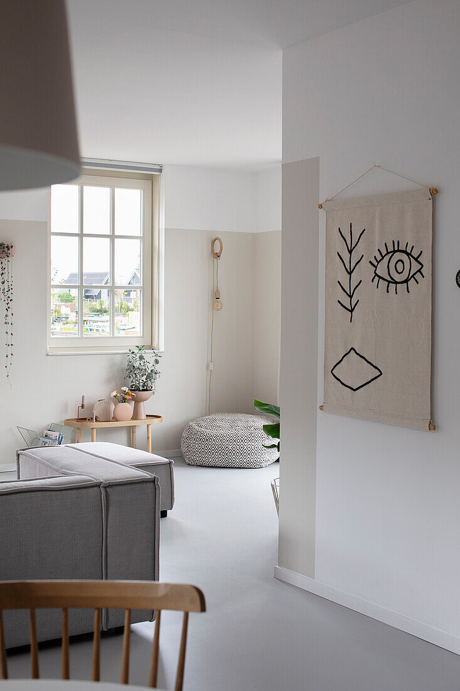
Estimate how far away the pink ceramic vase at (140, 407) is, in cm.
651.2
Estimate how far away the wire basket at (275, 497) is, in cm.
416.0
